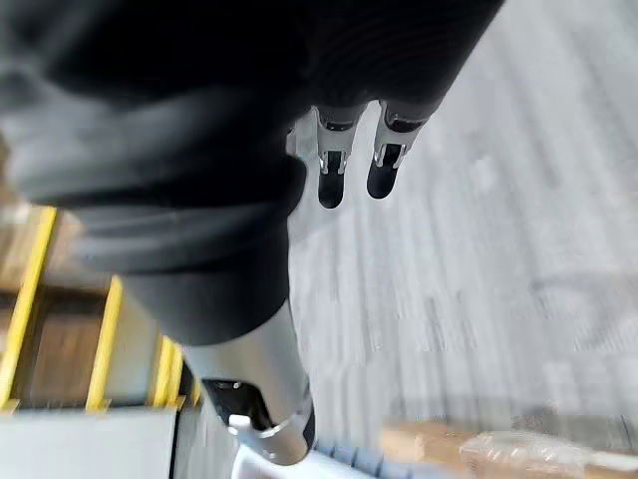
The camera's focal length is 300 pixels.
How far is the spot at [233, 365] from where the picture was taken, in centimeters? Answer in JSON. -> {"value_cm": 6.6}
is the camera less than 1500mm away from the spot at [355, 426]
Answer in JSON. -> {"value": true}
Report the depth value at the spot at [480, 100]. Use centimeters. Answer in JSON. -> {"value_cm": 67.9}
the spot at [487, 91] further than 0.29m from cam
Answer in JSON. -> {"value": true}
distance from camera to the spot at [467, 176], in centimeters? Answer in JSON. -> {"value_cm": 67.7}
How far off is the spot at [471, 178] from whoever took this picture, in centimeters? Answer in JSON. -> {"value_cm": 66.9}
